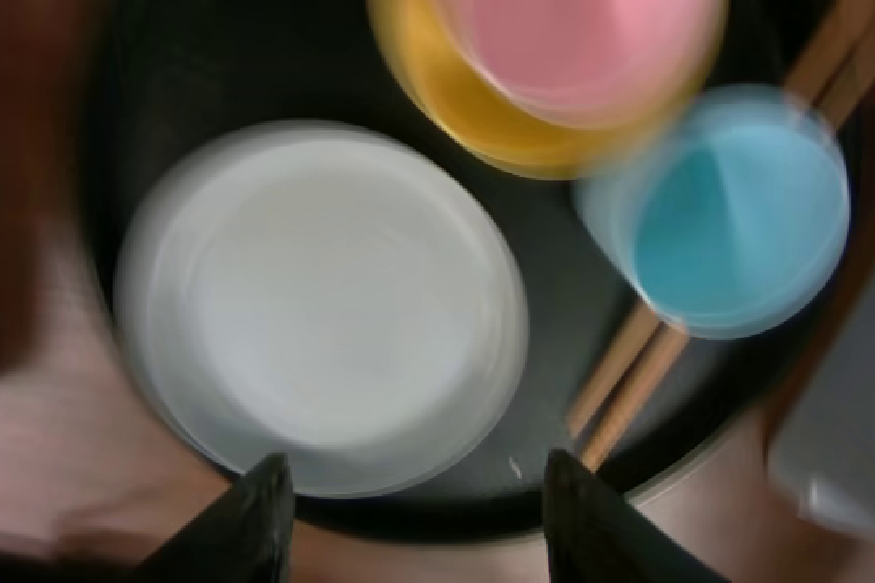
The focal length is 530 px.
(1) Is the separation between the shallow black tray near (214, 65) and the tool tip below 45 cm?
Solution: Yes.
